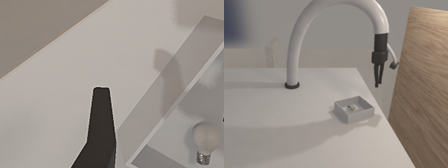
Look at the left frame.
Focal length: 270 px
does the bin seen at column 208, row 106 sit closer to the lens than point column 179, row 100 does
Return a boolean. false
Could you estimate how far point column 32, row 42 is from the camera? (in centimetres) 114.1
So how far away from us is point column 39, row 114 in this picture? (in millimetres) 248
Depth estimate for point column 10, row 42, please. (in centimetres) 113.1
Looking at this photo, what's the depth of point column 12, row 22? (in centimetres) 110.0
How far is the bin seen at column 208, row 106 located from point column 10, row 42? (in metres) 1.039
